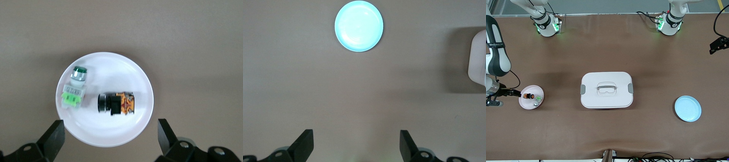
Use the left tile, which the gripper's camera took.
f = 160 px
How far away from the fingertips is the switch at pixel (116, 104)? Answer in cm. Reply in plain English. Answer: The gap between the jaw tips and the switch at pixel (116, 104) is about 12.4 cm.
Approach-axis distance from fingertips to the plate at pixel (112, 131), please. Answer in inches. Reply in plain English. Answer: The forward distance from the fingertips along the gripper's axis to the plate at pixel (112, 131) is 5.9 in.
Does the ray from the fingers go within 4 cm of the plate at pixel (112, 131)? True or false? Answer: False.
